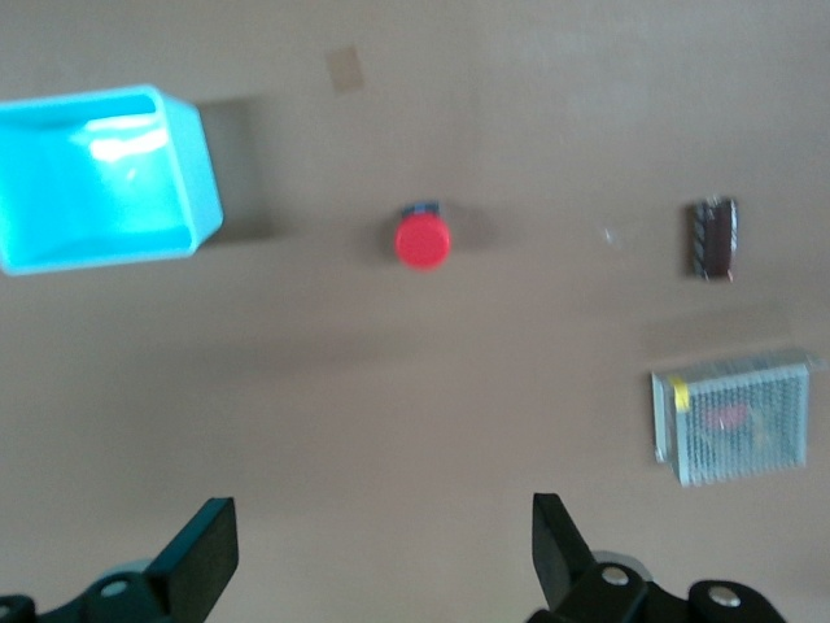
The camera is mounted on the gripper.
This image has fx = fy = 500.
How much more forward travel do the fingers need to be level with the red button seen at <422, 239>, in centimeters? Moving straight along its axis, the tool tip reaches the level of the red button seen at <422, 239> after 18.9 cm.
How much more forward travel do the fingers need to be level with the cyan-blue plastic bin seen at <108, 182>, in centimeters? Moving straight along its axis, the tool tip reaches the level of the cyan-blue plastic bin seen at <108, 182> after 25.3 cm.
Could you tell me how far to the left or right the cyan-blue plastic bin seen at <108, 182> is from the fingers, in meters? To line the gripper up with the cyan-blue plastic bin seen at <108, 182>, it needs to move 0.242 m left.
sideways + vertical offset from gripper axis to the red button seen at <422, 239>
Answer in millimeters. The alignment correction needed for the red button seen at <422, 239> in the tool frame is 12 mm right and 99 mm up.
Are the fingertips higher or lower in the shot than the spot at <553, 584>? The fingertips are higher in the shot.
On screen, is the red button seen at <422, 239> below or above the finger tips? The red button seen at <422, 239> appears above the finger tips in the image.
